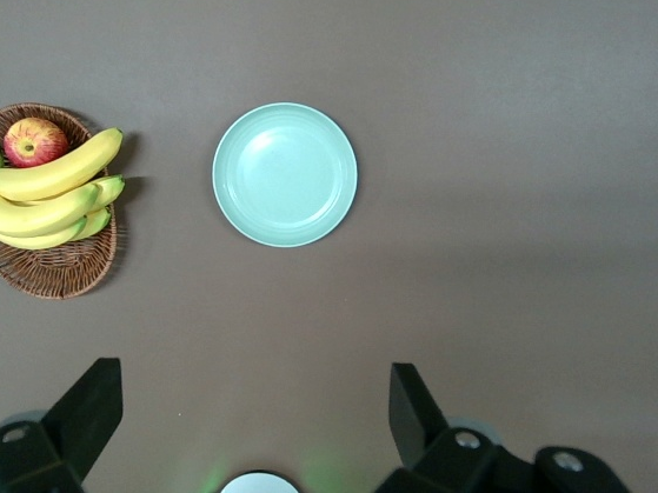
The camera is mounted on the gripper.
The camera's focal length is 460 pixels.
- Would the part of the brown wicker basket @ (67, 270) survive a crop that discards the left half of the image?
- no
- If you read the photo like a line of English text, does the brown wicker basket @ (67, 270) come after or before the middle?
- before
